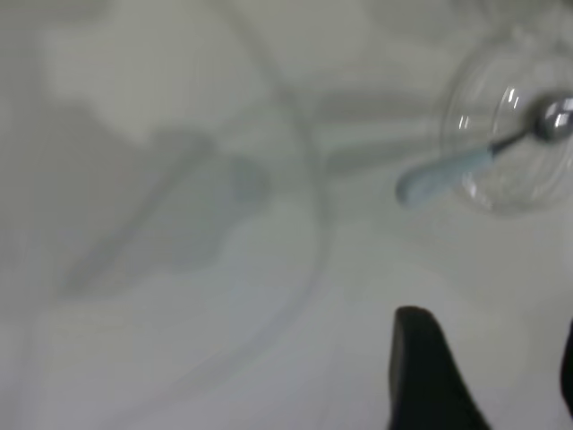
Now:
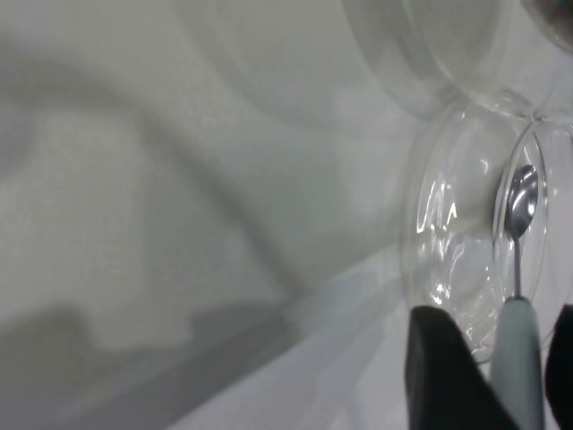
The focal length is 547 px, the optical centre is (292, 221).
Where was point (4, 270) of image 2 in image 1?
[261, 89]
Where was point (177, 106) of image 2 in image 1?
[337, 32]
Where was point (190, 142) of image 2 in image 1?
[340, 50]
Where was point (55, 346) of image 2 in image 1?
[273, 124]
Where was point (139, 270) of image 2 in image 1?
[309, 102]
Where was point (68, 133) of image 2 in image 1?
[291, 39]
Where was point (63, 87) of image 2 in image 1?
[292, 20]
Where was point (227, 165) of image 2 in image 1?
[357, 63]
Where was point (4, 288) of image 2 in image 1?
[260, 95]
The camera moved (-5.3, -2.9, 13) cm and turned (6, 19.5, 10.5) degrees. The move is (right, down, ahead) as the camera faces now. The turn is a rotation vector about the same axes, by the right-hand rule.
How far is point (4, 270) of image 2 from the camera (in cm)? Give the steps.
In image 1: (261, 89)
Lens distortion: small
With the camera's turn undone = (261, 89) rotated by (-6, -19.5, -10.5) degrees = (45, 166)
Parallax in y = 166 - 270 = -104 px
Pixels from centre = 166 - 221 = -55 px
Depth = (focal length * move down - pixels from centre * move ahead) / parallax = (547 * (-2.9) - (-55) * 13) / (-104) = (-1586.3 - (-715)) / (-104) = -871.3 / (-104) = 8.4 cm
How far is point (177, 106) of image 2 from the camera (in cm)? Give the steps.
In image 1: (337, 32)
Lens distortion: small
With the camera's turn undone = (337, 32) rotated by (-6, -19.5, -10.5) degrees = (119, 100)
Parallax in x = 119 - 177 = -58 px
Pixels from centre = 119 - 292 = -173 px
Depth = (focal length * move right - pixels from centre * move ahead) / parallax = (547 * (-5.3) - (-173) * 13) / (-58) = (-2899.1 - (-2249)) / (-58) = -650.1 / (-58) = 11.2 cm
